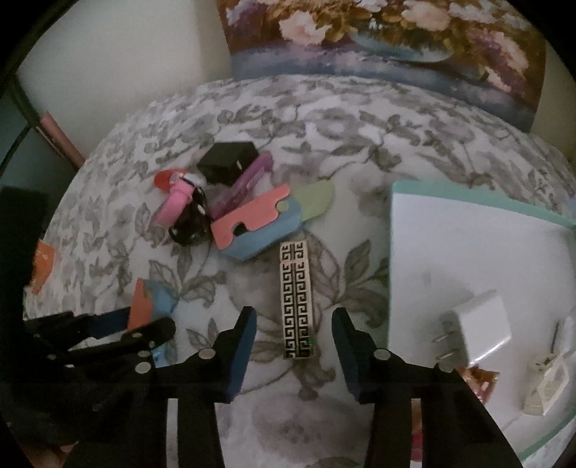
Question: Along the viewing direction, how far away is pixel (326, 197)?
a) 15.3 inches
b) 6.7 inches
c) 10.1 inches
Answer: b

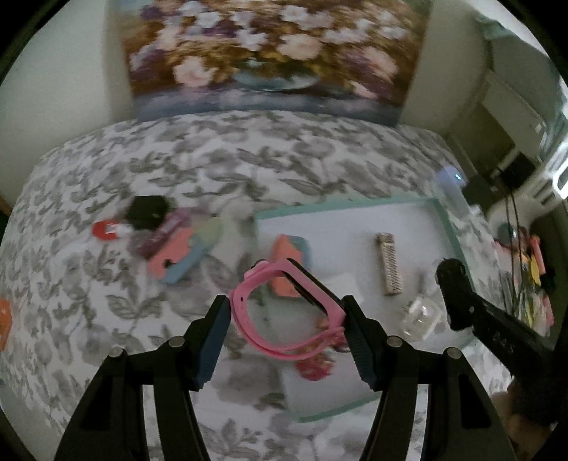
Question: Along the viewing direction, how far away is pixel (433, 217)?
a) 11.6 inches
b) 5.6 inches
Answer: a

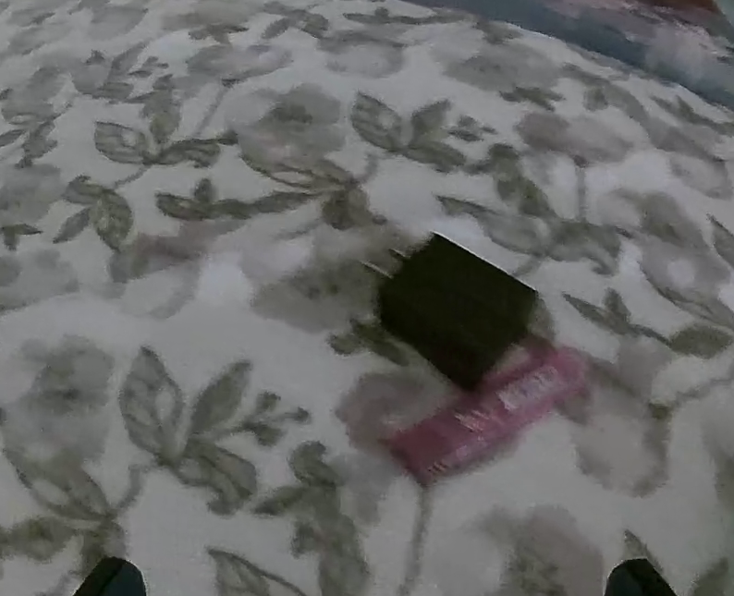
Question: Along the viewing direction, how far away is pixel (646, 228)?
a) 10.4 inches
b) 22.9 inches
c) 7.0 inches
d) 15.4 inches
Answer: a

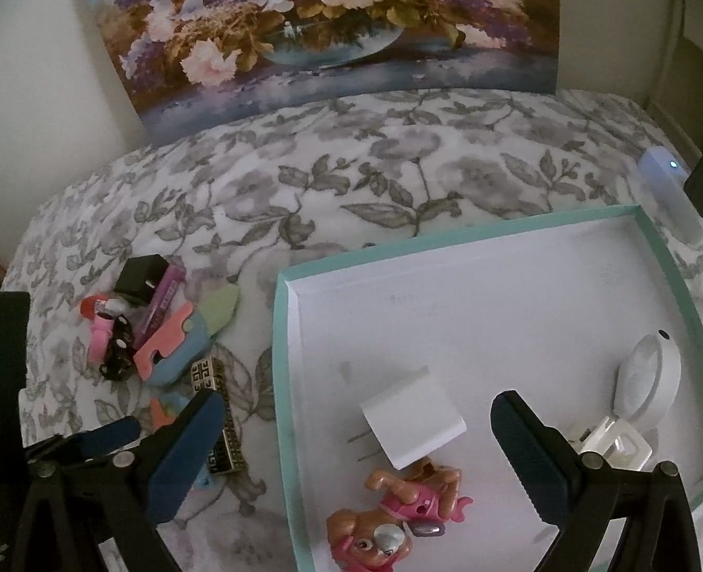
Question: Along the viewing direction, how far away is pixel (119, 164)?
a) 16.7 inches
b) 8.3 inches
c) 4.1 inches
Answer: a

